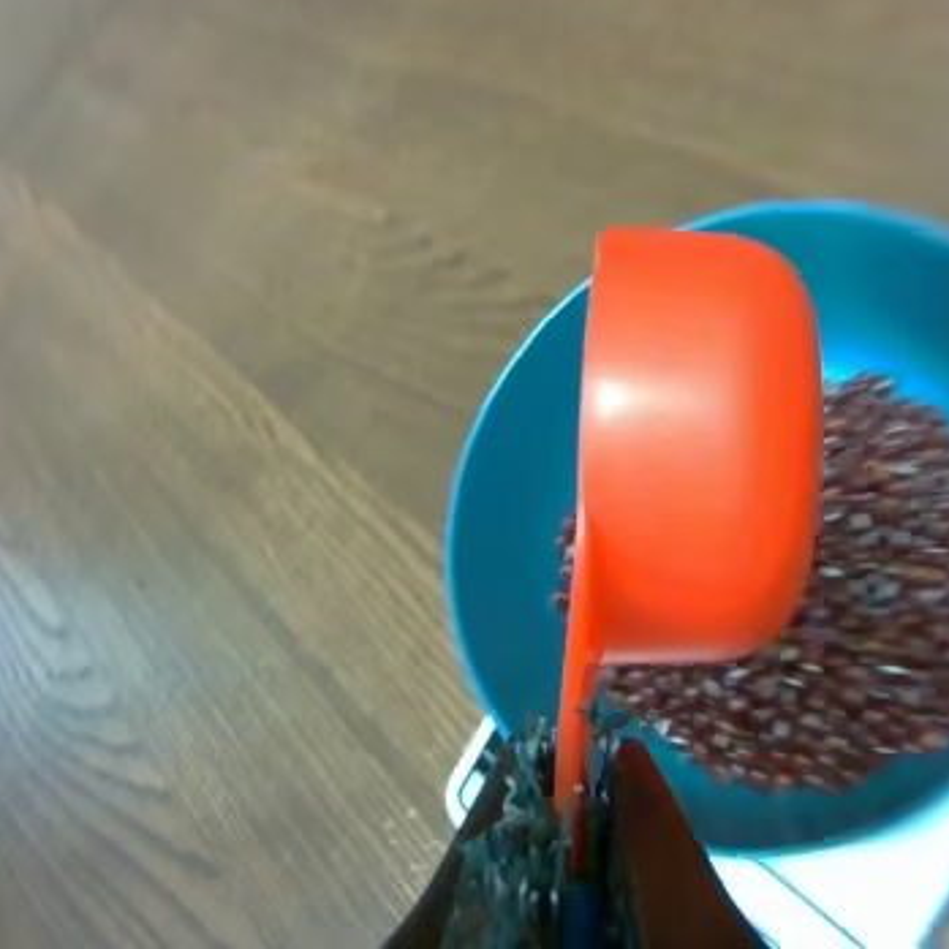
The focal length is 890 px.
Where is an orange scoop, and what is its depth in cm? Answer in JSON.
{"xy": [700, 447], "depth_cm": 10.1}
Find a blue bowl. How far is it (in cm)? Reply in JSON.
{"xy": [936, 319], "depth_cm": 24.1}
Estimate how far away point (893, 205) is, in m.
0.348
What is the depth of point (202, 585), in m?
0.436
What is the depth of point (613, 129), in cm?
43.2
